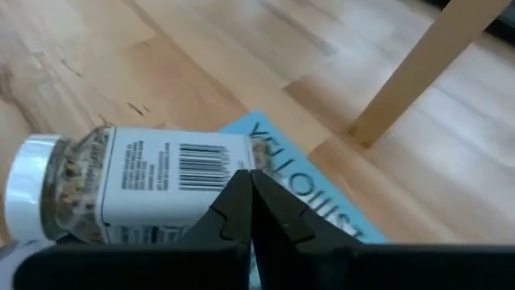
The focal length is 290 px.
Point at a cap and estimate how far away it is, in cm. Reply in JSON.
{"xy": [29, 229], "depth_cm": 11.0}
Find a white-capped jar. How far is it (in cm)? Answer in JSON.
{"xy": [121, 187], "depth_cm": 11.2}
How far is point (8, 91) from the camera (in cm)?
20.0
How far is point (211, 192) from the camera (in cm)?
11.7
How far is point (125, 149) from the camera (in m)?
0.123
